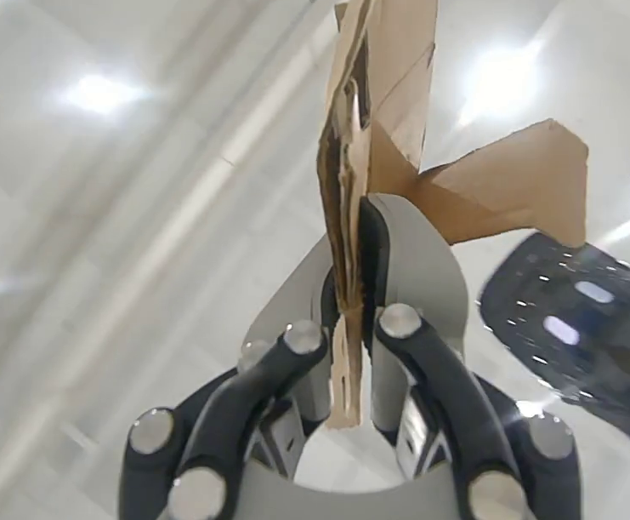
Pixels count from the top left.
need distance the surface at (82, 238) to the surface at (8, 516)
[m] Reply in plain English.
In the real scene, the surface at (82, 238) and the surface at (8, 516) are separated by 3.474 m, point to point.

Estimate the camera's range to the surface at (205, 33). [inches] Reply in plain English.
From where the picture was taken, the surface at (205, 33) is about 170.8 in away.

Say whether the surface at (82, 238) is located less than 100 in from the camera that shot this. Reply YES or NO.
NO.

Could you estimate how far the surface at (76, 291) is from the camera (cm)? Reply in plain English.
The surface at (76, 291) sits 479.4 cm from the camera.

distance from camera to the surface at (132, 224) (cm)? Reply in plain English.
The surface at (132, 224) has a depth from the camera of 473.0 cm.

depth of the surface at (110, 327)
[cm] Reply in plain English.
The z-distance from the camera to the surface at (110, 327) is 474.9 cm.

